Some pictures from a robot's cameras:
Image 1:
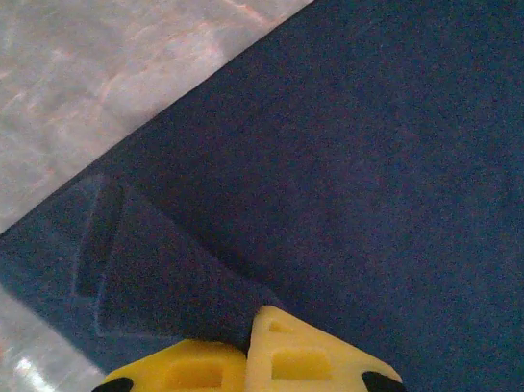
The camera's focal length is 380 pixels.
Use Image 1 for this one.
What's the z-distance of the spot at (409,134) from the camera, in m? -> 0.184m
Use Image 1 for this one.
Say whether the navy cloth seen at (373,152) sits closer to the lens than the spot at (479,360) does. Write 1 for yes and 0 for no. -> 1
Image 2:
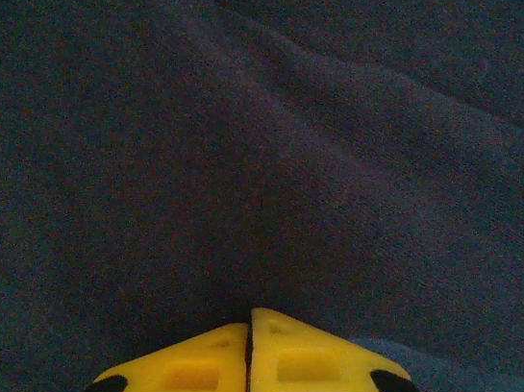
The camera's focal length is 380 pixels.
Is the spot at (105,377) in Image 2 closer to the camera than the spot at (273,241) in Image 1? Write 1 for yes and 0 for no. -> 1
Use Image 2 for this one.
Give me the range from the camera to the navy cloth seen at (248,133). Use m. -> 0.087m
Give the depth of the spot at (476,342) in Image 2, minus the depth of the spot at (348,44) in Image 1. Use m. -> -0.067m
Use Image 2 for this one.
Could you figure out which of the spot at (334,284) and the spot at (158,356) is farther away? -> the spot at (334,284)
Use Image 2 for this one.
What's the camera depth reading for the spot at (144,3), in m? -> 0.079m
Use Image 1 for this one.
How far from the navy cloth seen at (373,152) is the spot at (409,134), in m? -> 0.021m
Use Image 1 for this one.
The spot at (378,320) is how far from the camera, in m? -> 0.196m
